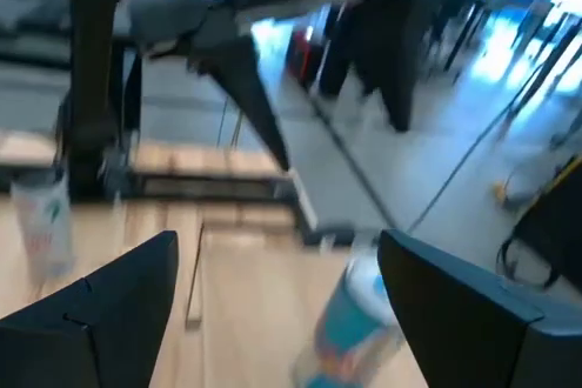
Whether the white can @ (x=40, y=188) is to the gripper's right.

no

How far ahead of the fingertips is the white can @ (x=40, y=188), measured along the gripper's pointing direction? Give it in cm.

Close to 29.4 cm.

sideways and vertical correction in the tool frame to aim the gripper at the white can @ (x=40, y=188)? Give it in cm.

The gripper should go 23.9 cm left and 10.3 cm down.

